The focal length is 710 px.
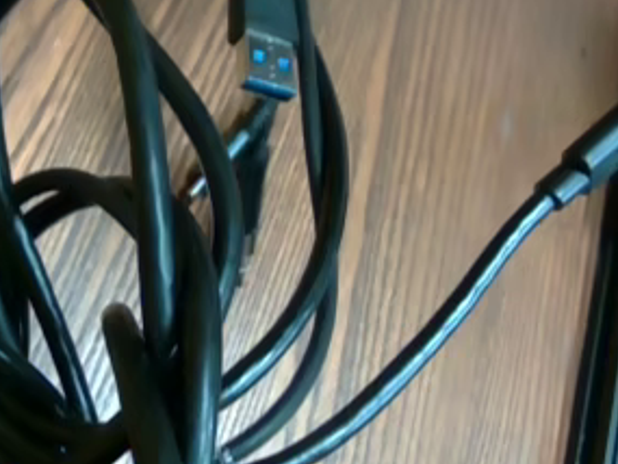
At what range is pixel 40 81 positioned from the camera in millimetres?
181

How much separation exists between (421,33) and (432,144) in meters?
0.047

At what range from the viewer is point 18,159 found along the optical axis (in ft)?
0.571

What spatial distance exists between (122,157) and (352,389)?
0.402 feet

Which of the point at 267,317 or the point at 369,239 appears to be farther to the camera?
the point at 369,239

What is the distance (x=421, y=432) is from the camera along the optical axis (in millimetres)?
290

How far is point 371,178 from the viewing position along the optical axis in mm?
280

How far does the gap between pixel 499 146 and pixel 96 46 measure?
0.215 metres

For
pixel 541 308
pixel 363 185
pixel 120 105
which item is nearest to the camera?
pixel 120 105

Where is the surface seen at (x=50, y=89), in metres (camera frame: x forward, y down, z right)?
(0.183, -0.038, -0.069)

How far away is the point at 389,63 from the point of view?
294 millimetres

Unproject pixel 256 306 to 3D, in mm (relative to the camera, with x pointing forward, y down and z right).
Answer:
(231, 25, -18)

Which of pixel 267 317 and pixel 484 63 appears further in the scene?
pixel 484 63

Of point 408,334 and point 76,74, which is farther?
point 408,334

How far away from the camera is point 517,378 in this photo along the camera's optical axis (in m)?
0.346

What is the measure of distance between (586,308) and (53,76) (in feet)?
1.048

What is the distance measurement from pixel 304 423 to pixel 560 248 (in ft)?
0.667

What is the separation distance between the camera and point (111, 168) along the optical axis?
19.5 cm

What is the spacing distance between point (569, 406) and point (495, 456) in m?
0.074

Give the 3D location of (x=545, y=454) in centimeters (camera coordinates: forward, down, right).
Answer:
(36.1, 10.9, 11.3)

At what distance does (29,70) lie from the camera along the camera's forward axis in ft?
0.588

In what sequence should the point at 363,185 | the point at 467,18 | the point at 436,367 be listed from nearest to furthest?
the point at 363,185
the point at 436,367
the point at 467,18

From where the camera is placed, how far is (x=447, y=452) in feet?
0.987
